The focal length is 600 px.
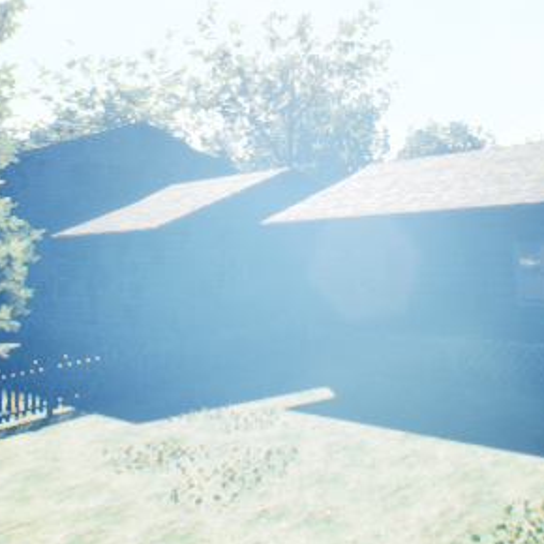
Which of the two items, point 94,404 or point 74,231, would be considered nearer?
point 94,404

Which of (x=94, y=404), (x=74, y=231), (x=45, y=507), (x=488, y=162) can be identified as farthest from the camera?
(x=74, y=231)

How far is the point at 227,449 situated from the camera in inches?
497

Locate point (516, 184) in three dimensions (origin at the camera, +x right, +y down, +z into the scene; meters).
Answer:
(6.39, -2.27, 14.95)

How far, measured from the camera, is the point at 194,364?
19.4 m

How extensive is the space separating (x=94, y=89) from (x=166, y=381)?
5946 cm

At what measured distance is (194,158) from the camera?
1317 inches

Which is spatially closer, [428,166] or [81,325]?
[428,166]

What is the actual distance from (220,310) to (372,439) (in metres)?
10.3

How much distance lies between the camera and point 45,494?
36.7 feet

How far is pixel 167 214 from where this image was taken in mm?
20774

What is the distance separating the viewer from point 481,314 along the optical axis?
1585cm

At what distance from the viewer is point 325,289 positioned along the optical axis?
19.5 metres

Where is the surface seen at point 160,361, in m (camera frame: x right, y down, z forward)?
(-3.09, 2.34, 18.56)

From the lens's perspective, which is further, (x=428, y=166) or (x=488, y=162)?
(x=428, y=166)

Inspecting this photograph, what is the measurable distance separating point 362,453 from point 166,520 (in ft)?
12.3

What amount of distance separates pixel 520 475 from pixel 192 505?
203 inches

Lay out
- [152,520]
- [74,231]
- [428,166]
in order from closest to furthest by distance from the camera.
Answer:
[152,520], [428,166], [74,231]

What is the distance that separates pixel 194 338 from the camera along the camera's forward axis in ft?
63.3

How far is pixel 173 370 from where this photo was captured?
1887 centimetres

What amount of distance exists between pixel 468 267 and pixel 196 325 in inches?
373

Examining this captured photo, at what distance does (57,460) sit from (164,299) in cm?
879

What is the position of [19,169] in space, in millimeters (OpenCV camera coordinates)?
(-11480, -4921, 28468)
